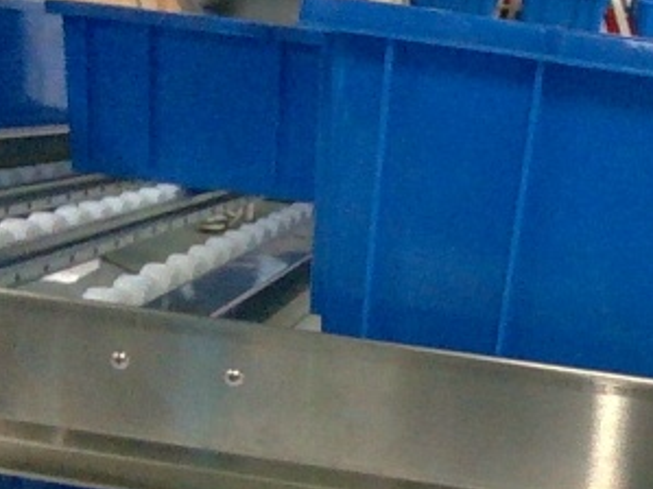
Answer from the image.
<question>Is the point at (424, 317) less than 100 cm away from where the picture was taken?</question>
<answer>yes</answer>
<question>Going by depth from the camera, is the point at (57, 36) the nearer one relative to the point at (579, 230)?</question>
<answer>no</answer>
<question>I'd like the distance from the camera to the point at (479, 263). (Unit: cm) Roughly is fine.</question>
<answer>41 cm</answer>
<question>Compute the norm of the vector from the point at (219, 315) to the point at (110, 94). (Unit: cm) Roughly is fine.</question>
<answer>57 cm</answer>
<question>Would you say the point at (219, 315) lies more than 100 cm from where the camera is?</question>
<answer>no</answer>
<question>What is the depth value of the point at (110, 94) in cm? Roughly is fine.</question>
<answer>95 cm</answer>
<question>How far from the camera would you say the point at (114, 217) is in cm? Roughly is fine.</question>
<answer>83 cm</answer>
